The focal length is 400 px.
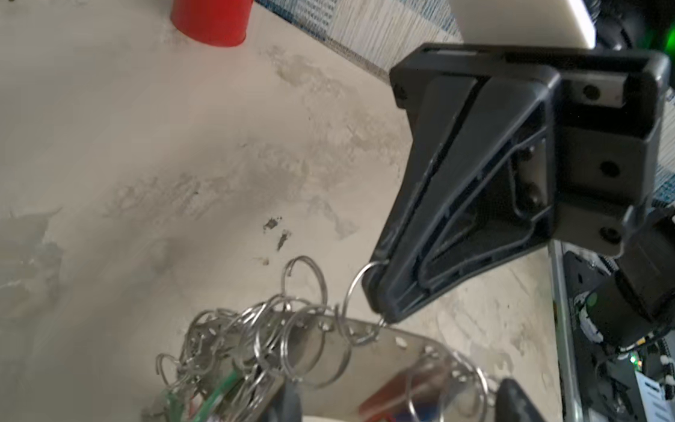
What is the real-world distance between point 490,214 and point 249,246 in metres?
0.248

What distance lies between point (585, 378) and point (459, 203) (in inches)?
14.15

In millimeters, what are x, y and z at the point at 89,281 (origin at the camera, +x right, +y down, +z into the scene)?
(-160, 41, 302)

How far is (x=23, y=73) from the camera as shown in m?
0.394

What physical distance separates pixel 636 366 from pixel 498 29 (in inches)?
17.98

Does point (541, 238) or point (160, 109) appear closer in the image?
point (541, 238)

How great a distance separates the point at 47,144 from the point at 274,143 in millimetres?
188

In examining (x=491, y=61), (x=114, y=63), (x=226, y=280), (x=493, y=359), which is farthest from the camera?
(x=114, y=63)

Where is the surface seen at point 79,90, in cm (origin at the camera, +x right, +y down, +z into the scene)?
(-23.3, -10.6, 40.3)

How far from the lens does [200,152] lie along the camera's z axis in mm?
408

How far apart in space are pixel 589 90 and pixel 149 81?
433mm

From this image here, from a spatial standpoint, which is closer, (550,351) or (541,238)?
(541,238)

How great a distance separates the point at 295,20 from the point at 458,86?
650 mm

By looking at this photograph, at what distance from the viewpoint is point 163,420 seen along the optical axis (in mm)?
266

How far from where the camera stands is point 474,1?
0.450 feet

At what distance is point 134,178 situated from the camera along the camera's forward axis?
36.4 centimetres

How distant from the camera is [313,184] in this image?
43.4cm

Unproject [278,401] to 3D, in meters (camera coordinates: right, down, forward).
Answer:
(-0.011, 0.036, 0.091)

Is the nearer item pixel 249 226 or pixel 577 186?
pixel 577 186

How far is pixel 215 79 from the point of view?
19.09 inches

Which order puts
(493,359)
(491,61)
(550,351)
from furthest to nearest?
(550,351)
(493,359)
(491,61)

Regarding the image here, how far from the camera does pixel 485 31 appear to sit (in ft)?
0.483

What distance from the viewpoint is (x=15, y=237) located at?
30.4cm
